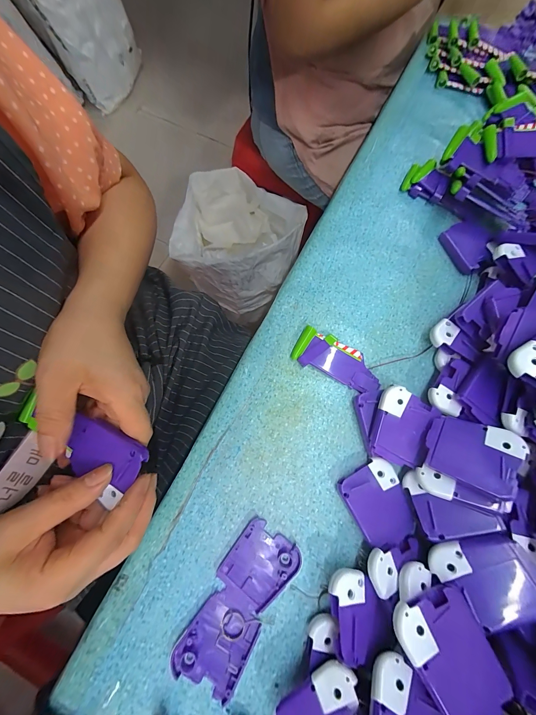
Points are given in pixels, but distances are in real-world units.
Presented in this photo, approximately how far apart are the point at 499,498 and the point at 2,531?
333 mm

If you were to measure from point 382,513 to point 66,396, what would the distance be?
0.861 feet

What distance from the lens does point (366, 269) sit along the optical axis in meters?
0.313

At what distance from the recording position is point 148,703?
21.4cm

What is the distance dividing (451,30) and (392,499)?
61.3 centimetres

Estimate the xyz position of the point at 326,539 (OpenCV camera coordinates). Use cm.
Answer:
(5.1, 15.7, 24.5)

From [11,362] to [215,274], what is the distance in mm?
539

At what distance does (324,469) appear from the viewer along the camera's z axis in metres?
0.260

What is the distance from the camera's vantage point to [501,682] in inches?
6.91

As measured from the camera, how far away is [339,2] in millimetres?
340

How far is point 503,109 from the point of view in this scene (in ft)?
1.014

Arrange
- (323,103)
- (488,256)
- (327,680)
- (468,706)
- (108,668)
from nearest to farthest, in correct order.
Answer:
(468,706) < (327,680) < (108,668) < (488,256) < (323,103)

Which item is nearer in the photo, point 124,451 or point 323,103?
point 124,451

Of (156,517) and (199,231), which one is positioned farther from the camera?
(199,231)

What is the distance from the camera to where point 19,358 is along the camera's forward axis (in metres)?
0.202

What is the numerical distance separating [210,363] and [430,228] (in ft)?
1.031

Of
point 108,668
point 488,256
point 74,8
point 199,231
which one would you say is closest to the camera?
point 108,668

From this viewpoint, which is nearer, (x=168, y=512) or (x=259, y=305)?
(x=168, y=512)

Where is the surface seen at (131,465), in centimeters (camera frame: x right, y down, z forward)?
(-10.1, 7.9, 20.8)

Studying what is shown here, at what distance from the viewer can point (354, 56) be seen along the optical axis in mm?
435

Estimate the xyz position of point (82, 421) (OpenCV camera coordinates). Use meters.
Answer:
(-0.148, 0.051, 0.223)

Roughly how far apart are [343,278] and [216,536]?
0.285m

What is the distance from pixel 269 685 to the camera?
21.9cm
